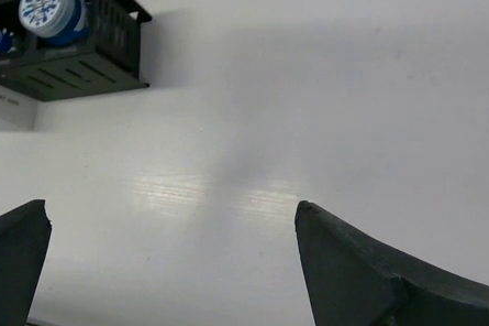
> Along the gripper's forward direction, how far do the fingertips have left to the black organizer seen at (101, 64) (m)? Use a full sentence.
The black organizer seen at (101, 64) lies ahead of the gripper tips, along the gripper axis, by 0.328 m.
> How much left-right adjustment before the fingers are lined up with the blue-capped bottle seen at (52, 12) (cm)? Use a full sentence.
Centering the tool tip on the blue-capped bottle seen at (52, 12) calls for a sideways translation of 14.2 cm left.
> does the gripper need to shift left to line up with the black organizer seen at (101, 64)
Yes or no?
yes
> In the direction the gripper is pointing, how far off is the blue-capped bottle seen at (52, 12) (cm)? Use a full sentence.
For the fingertips to be even with the blue-capped bottle seen at (52, 12), the arm must advance 33.1 cm.
